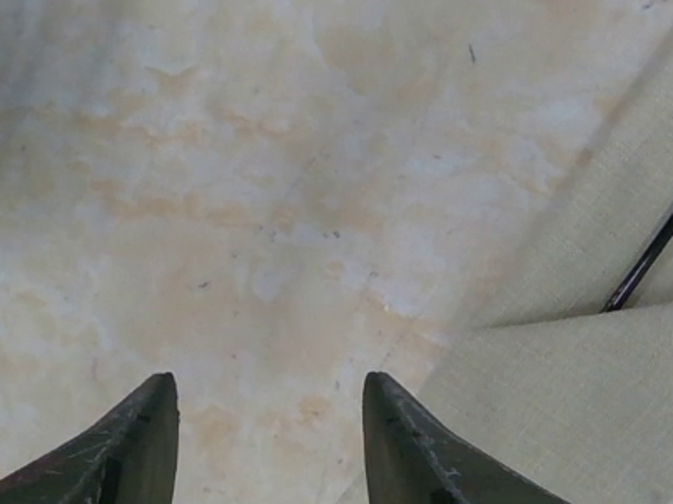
What's the additional depth of the spot at pixel (171, 311) compared with the spot at pixel (515, 127)? In centimeters, please. Leave out the unit.
Answer: 4.8
I wonder if the spot at pixel (425, 489) is further away from the camera than the spot at pixel (309, 156).
Answer: no
Can you measure the spot at pixel (438, 109) to the spot at pixel (425, 489)? In centimeters, please. Leave out the unit.
Answer: 21.1
Check which of the spot at pixel (438, 109) and the spot at pixel (665, 181) is farther from the camera.
Answer: spot at pixel (438, 109)
need distance the spot at pixel (171, 311) to the spot at pixel (242, 252)
In centimeters, please. Leave out the unit.
Answer: 4.4
Tell me the distance between the camera and the spot at pixel (242, 252). In centimeters, please. Leave out the unit.
Answer: 30.6
